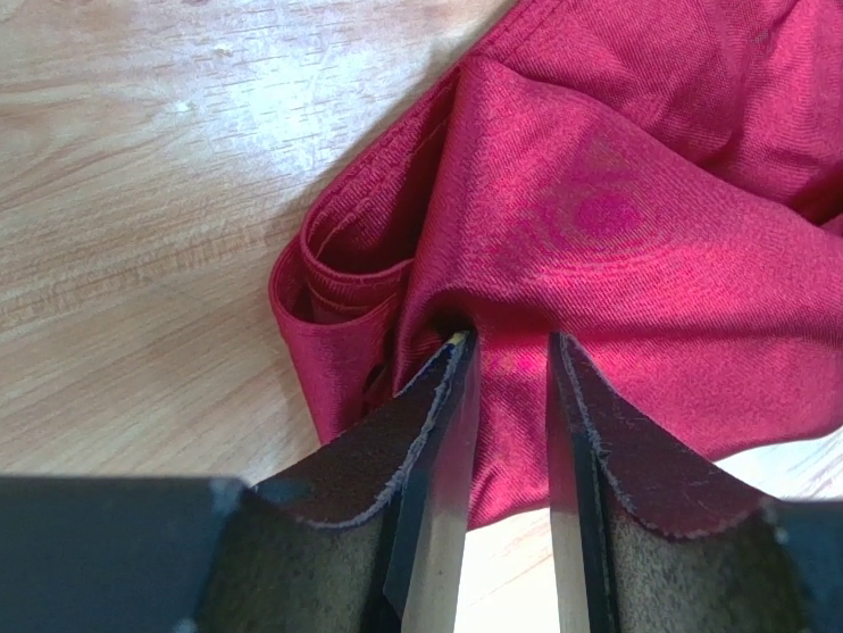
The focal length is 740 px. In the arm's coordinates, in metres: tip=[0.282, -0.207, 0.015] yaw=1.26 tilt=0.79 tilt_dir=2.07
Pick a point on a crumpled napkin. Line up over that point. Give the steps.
Crumpled napkin: at (731, 168)
Spot straight below the gripper: (494, 344)
Gap right in the picture ~ 0.077 m
Gap up in the picture ~ 0.028 m
Picture right, in the arm's axes = (cos(yaw), sin(yaw)) = (cos(1.26), sin(1.26)) = (0.306, 0.952)
Picture up, in the arm's axes = (-sin(yaw), cos(yaw)) = (-0.952, 0.306)
Move = gap right * picture right + gap up * picture up = 0.077 * (0.306, 0.952) + 0.028 * (-0.952, 0.306) = (-0.003, 0.082) m
Goal = tip + move = (0.282, -0.207) + (-0.003, 0.082) = (0.279, -0.125) m
Distance to move = sqrt((-0.003)**2 + 0.082**2) = 0.082 m
Lined up before moving (within 0.02 m)? 0.082 >= 0.02, so no
